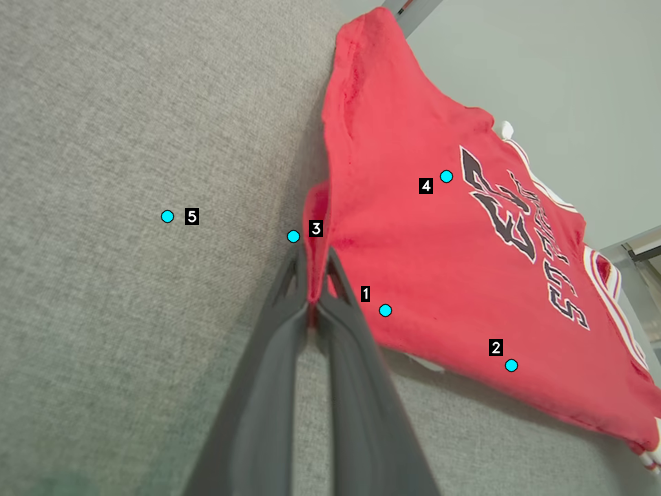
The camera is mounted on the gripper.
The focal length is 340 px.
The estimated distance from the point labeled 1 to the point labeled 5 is 90 millimeters.
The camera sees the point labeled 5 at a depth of 109 millimeters.
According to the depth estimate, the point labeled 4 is 243 millimeters from the camera.
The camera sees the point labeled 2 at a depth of 179 millimeters.
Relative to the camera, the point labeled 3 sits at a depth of 138 millimeters.
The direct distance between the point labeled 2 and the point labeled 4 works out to 127 millimeters.
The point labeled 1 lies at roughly 139 millimeters from the camera.
